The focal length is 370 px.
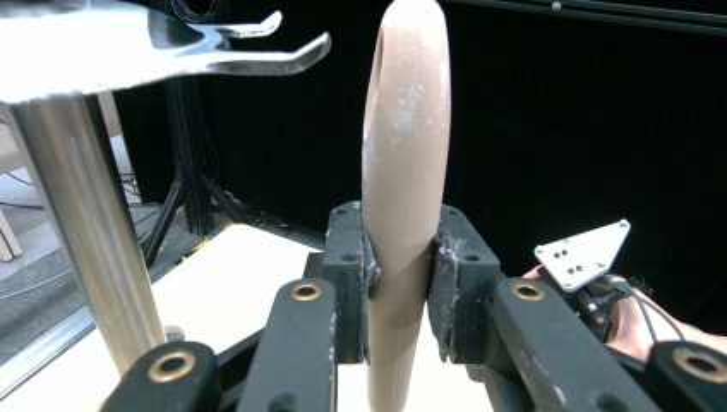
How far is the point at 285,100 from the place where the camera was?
47.88 inches

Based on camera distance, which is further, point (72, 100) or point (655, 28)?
point (655, 28)

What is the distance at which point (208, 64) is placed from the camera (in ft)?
0.237

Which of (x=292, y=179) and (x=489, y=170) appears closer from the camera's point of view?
(x=489, y=170)

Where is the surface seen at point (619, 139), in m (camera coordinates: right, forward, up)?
(0.641, 0.924, 0.166)

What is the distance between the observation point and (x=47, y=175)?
89mm

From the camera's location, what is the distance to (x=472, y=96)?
1.013m

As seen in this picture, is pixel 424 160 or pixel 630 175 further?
pixel 630 175

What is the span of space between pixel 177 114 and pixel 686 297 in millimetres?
1677

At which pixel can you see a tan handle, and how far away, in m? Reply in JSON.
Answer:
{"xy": [403, 172], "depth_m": 0.083}

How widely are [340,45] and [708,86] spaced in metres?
0.886

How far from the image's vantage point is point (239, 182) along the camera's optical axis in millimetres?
1484

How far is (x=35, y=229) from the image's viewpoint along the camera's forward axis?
1.585 m

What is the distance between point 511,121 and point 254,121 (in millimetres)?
842

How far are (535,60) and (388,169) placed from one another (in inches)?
39.22

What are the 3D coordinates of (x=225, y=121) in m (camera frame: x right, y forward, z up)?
(-0.506, 1.358, 0.312)

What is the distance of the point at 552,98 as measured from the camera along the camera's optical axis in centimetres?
94.0

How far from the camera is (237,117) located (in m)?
1.328
